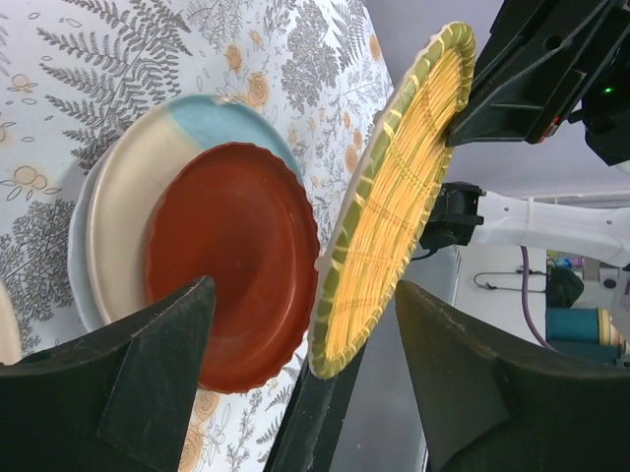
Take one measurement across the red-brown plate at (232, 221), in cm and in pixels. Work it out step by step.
Physical size ≈ 16.6 cm
Edges: (221, 391), (241, 144)
Size in pixels = √((241 − 221)² + (391 − 144)²) = 248 px
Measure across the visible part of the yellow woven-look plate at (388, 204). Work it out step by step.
Physical size ≈ 15.4 cm
Edges: (315, 375), (463, 23)
Size in pixels = √((463 − 315)² + (375 − 23)²) = 382 px
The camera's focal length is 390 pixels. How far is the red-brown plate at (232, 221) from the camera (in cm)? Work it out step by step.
Distance from the camera = focal length × physical size / size in pixels = 390 × 16.6 / 248 = 26.1 cm
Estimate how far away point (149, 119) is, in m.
0.225
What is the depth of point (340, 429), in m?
0.510
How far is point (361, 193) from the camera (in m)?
0.118
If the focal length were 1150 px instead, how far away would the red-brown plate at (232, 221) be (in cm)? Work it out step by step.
Distance from the camera = focal length × physical size / size in pixels = 1150 × 16.6 / 248 = 77.0 cm
